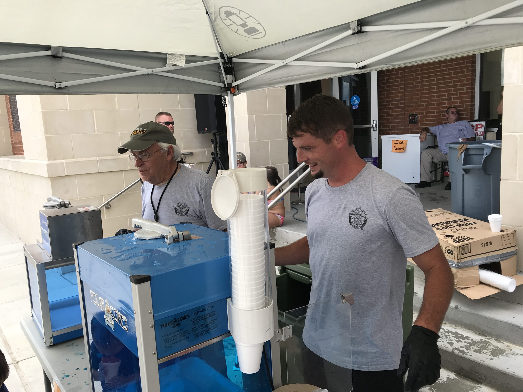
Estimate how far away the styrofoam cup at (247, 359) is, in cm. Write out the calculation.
Opposite edges: (248, 344), (248, 373)
True size ≈ 7.2 cm
Size in pixels = 373 − 344 = 29 px
Focal length ≈ 400 px
Depth = focal length × true size / size in pixels = 400 × 7.2 / 29 = 99.3 cm
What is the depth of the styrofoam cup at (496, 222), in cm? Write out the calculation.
Opposite edges: (495, 213), (495, 232)
True size ≈ 14.5 cm
Size in pixels = 232 − 213 = 19 px
Depth = focal length × true size / size in pixels = 400 × 14.5 / 19 = 305.3 cm
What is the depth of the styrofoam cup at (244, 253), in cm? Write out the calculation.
Opposite edges: (229, 254), (264, 251)
True size ≈ 7.7 cm
Size in pixels = √((264 − 229)² + (254 − 251)²) = 35 px
Depth = focal length × true size / size in pixels = 400 × 7.7 / 35 = 88.0 cm
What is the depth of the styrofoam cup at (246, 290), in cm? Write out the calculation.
Opposite edges: (231, 289), (265, 289)
True size ≈ 7.6 cm
Size in pixels = 265 − 231 = 34 px
Depth = focal length × true size / size in pixels = 400 × 7.6 / 34 = 89.4 cm
